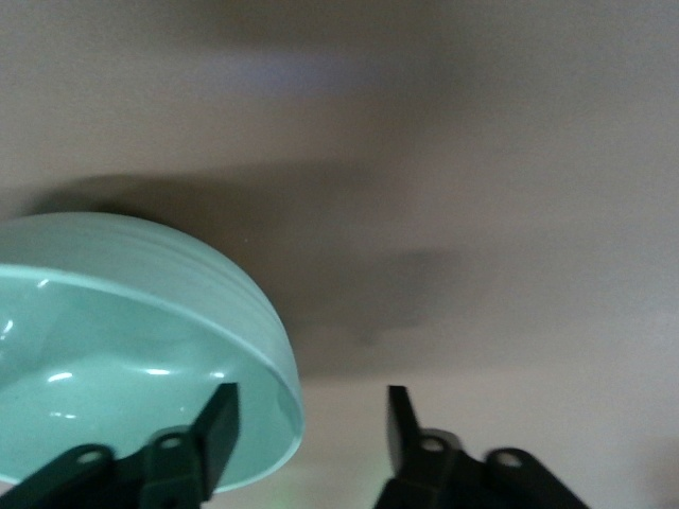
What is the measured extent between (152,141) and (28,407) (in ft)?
0.408

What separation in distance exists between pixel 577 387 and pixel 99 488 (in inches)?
9.30

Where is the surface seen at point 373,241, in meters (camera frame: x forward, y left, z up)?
(0.159, -0.012, 0.006)

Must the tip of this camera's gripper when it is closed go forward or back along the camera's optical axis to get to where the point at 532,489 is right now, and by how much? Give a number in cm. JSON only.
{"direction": "back", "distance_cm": 6.9}

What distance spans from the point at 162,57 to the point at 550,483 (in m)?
0.149

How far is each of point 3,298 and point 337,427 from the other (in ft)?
0.607

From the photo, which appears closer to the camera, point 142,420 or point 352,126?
point 352,126

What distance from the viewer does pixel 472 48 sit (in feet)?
0.376

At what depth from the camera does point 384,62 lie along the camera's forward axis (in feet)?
0.381

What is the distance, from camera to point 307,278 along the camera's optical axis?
170mm

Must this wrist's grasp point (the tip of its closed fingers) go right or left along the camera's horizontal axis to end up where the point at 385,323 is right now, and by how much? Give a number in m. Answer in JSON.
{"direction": "right", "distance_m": 0.031}

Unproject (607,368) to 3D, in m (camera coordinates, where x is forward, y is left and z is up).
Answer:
(0.222, -0.145, -0.061)

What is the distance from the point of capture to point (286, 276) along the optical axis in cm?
16.9

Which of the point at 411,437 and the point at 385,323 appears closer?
the point at 411,437

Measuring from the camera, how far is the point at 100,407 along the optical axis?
0.588 feet

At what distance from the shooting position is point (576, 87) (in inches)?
4.82

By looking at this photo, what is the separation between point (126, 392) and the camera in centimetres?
18.3

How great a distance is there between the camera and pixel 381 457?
28.5 cm

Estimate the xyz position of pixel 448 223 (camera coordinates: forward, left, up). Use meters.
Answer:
(0.154, -0.040, 0.012)

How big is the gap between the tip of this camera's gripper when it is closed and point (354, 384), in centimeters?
6.3

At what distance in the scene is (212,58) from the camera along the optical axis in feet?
0.375

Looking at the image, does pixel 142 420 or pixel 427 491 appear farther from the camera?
pixel 142 420

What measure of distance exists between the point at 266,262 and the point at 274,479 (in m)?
0.217

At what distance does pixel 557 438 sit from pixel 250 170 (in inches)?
10.63

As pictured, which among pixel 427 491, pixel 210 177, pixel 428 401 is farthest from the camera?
pixel 428 401

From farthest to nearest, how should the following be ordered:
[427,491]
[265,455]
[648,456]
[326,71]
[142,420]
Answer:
[648,456]
[142,420]
[265,455]
[326,71]
[427,491]

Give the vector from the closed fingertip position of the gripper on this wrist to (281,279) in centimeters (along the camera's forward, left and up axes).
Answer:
(0.6, 1.4, 5.0)
